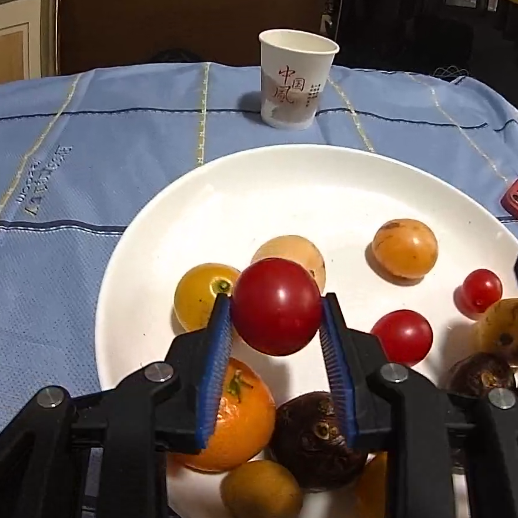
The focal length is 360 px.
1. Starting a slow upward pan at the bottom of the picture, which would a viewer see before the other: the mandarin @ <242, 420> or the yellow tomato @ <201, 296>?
the mandarin
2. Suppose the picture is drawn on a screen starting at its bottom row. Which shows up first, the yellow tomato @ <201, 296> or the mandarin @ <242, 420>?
the mandarin
